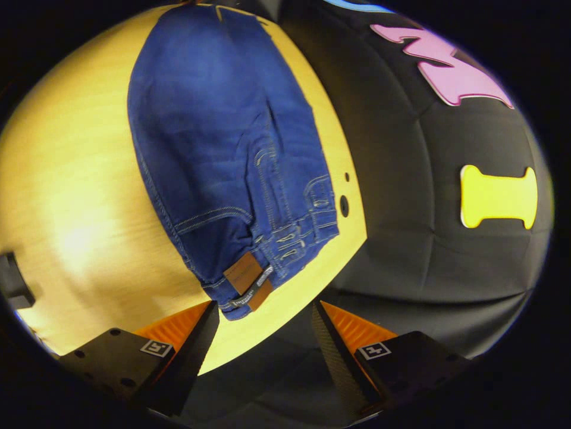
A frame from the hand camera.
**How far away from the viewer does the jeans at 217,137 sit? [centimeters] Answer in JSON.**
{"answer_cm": 18.2}

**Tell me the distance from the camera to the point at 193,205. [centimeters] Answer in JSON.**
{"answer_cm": 15.1}

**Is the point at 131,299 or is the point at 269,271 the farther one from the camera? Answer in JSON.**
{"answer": "point at 269,271"}

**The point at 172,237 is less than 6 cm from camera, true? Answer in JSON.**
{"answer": false}

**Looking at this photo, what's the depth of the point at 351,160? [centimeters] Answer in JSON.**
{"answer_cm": 56.1}

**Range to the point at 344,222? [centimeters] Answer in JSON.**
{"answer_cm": 45.2}

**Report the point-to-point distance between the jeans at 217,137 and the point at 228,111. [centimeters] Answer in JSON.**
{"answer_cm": 4.9}

